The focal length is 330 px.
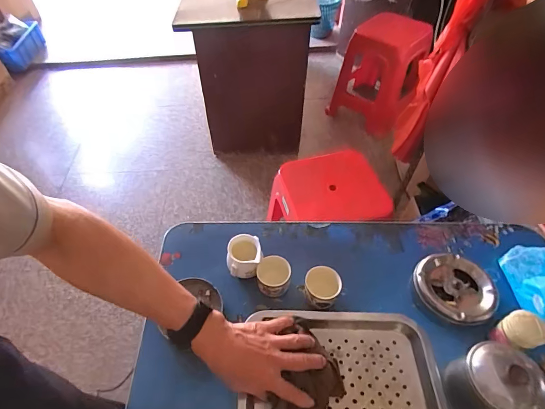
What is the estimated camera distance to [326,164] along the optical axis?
1.15 metres

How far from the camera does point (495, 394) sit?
459mm

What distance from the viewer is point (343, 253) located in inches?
27.12

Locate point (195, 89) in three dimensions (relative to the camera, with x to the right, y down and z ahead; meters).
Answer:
(-0.530, -0.792, 2.236)

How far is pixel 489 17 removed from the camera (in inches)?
35.51

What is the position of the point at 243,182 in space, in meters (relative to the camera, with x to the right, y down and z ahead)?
(-0.154, -0.115, 1.725)

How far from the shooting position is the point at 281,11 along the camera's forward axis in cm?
158.2

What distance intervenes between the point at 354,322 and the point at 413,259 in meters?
0.20

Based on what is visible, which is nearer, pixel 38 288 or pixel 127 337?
pixel 127 337

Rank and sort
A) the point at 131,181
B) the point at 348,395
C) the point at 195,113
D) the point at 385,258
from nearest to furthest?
the point at 348,395 → the point at 385,258 → the point at 131,181 → the point at 195,113

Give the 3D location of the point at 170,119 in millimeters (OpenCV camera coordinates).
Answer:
(-673, -556, 2113)

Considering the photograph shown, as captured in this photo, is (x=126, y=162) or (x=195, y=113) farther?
(x=195, y=113)

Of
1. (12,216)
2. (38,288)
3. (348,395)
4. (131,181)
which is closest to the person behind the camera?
(12,216)

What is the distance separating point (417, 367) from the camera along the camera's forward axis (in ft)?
1.71

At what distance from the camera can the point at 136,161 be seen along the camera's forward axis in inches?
73.60

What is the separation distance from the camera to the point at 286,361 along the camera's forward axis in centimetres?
46.0

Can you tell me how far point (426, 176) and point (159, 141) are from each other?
1.46 metres

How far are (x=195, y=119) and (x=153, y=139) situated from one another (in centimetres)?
29.6

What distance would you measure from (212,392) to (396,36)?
1813 millimetres

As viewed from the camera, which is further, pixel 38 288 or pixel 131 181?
pixel 131 181

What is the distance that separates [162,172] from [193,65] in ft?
3.39

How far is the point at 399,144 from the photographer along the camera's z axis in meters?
1.24

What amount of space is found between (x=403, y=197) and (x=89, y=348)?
139.9 centimetres
